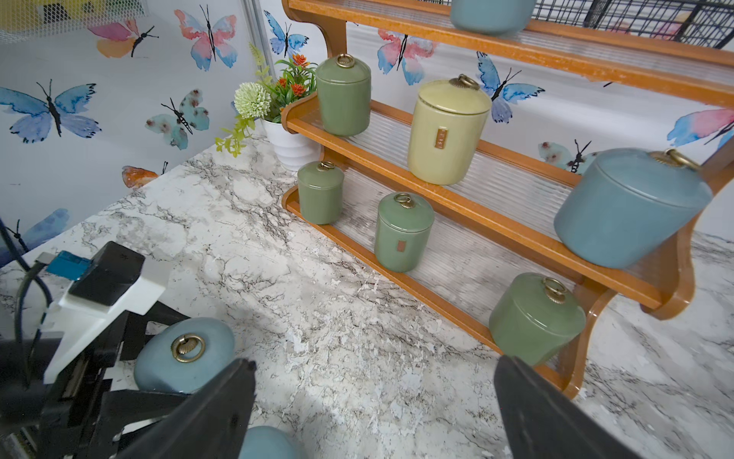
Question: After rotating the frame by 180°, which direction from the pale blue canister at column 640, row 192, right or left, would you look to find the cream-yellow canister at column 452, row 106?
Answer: right

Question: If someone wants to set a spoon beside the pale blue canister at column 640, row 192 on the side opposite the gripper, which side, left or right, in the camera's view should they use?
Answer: right

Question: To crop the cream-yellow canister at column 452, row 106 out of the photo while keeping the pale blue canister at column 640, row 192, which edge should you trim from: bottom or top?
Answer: top

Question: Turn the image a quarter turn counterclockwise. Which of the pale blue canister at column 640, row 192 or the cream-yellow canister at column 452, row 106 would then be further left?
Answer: the cream-yellow canister

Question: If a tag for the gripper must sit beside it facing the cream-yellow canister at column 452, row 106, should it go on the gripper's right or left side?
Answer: right

